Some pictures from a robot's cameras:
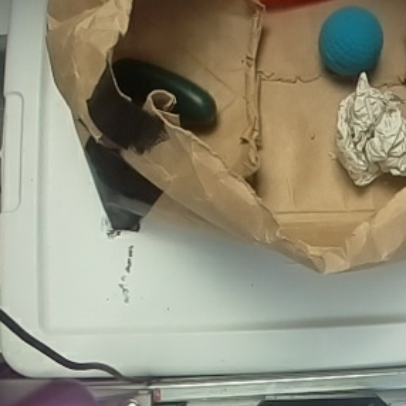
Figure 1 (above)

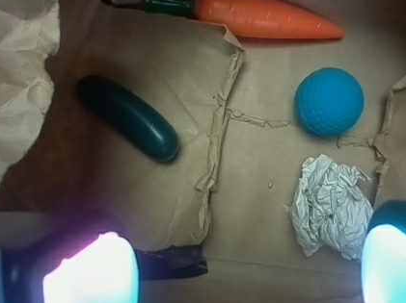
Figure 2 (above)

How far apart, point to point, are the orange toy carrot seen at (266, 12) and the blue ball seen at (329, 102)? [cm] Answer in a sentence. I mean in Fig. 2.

Between the orange toy carrot seen at (266, 12) and the blue ball seen at (329, 102), the distance is 6.7 cm.

